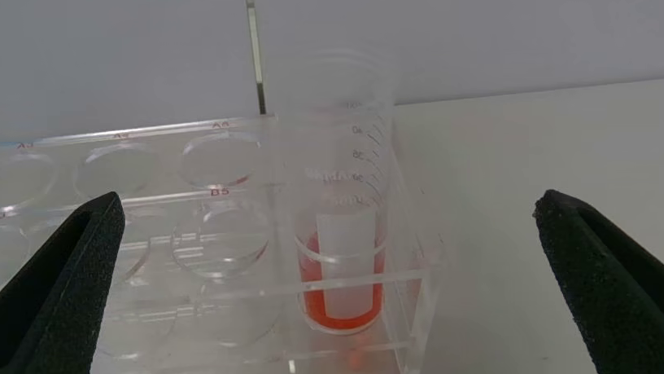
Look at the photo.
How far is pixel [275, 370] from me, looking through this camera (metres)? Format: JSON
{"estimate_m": 0.213}
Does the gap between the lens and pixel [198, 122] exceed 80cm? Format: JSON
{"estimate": false}
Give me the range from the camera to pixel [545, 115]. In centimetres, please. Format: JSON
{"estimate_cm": 34.8}
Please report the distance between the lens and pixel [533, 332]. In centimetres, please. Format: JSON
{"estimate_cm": 22.8}
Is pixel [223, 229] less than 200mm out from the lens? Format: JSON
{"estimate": false}
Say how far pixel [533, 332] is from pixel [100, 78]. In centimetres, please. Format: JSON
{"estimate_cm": 25.8}
